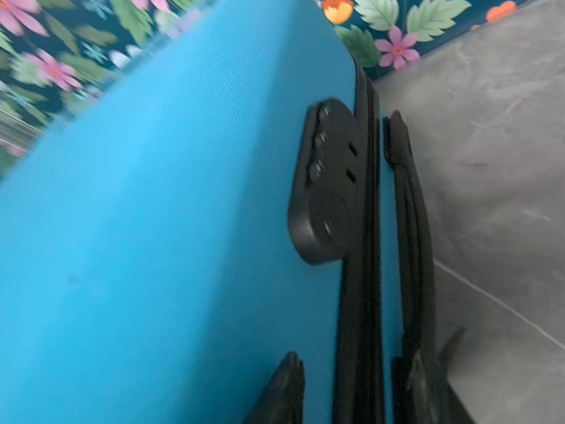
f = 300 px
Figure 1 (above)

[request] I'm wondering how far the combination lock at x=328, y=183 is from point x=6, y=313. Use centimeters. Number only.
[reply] 12.5
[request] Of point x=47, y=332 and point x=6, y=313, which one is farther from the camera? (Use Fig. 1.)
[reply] point x=6, y=313
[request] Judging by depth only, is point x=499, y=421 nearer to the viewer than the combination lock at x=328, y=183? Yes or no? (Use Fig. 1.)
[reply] No.
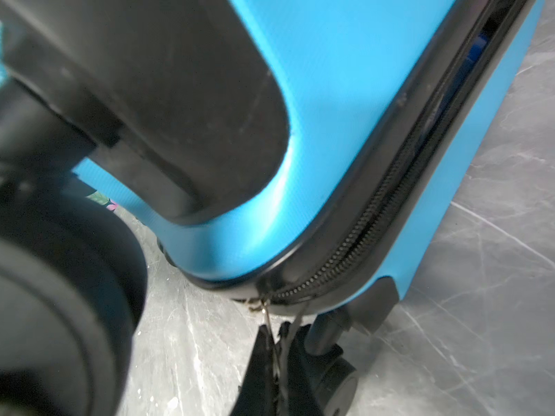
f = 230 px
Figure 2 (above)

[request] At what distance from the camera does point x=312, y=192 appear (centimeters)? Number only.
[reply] 6.8
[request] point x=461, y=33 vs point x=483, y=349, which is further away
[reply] point x=483, y=349
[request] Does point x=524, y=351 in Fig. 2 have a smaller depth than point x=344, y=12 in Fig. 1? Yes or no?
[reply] Yes.
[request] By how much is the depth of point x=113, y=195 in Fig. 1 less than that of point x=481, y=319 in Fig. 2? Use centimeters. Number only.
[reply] 3.8
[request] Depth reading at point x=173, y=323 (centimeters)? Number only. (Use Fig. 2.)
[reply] 30.9
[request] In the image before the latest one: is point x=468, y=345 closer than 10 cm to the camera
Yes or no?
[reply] No.
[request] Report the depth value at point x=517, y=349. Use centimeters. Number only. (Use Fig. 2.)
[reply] 15.0
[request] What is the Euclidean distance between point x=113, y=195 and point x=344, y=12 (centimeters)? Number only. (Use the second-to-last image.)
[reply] 34.6
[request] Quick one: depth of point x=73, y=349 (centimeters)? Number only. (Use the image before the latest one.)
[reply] 10.3
